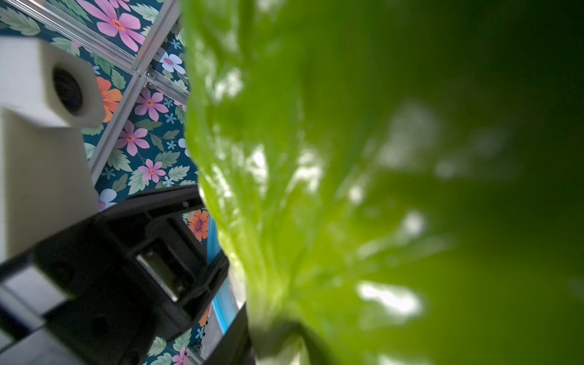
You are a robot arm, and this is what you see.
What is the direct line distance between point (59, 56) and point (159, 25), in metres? 0.521 meters
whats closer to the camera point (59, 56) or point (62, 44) point (59, 56)
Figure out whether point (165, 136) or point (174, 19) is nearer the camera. point (174, 19)
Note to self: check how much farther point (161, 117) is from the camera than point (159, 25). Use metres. 0.210 meters
